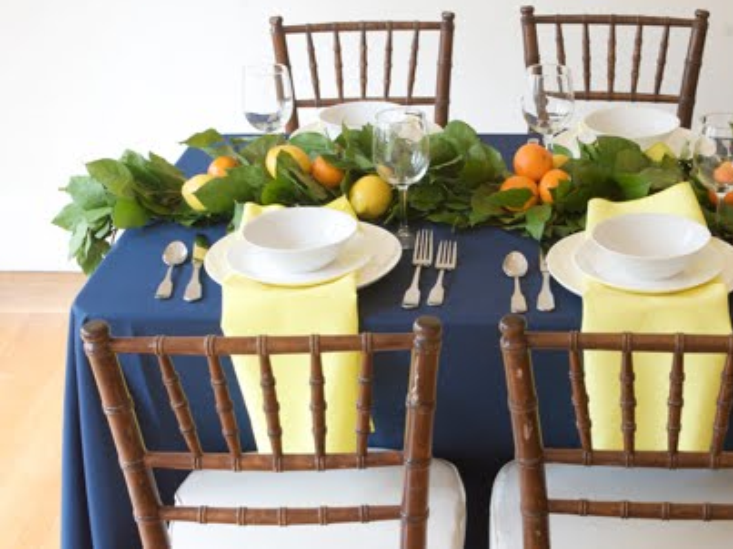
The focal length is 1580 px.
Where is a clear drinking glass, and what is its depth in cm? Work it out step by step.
Pixel: (401, 157)
Opposite edges: (399, 108), (406, 248)
Span in the image = √((406 − 399)² + (248 − 108)²) = 140 px
True span ≈ 19.8 cm
Distance = focal length × true span / span in the image = 1580 × 19.8 / 140 = 223.5 cm
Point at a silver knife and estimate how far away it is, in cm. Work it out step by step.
Pixel: (195, 269)
Opposite edges: (191, 300), (202, 235)
Span in the image = √((202 − 191)² + (300 − 235)²) = 66 px
True span ≈ 9.0 cm
Distance = focal length × true span / span in the image = 1580 × 9.0 / 66 = 215.5 cm
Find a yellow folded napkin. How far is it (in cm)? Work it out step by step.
Pixel: (653, 320)
Opposite edges: (653, 195), (653, 449)
Span in the image = 449 − 195 = 254 px
True span ≈ 33.4 cm
Distance = focal length × true span / span in the image = 1580 × 33.4 / 254 = 207.8 cm
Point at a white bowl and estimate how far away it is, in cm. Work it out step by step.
Pixel: (650, 242)
Opposite edges: (590, 237), (706, 244)
Span in the image = √((706 − 590)² + (244 − 237)²) = 116 px
True span ≈ 16.2 cm
Distance = focal length × true span / span in the image = 1580 × 16.2 / 116 = 220.7 cm
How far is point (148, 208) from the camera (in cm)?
236.7
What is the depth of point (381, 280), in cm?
218.9
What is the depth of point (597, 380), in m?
2.077
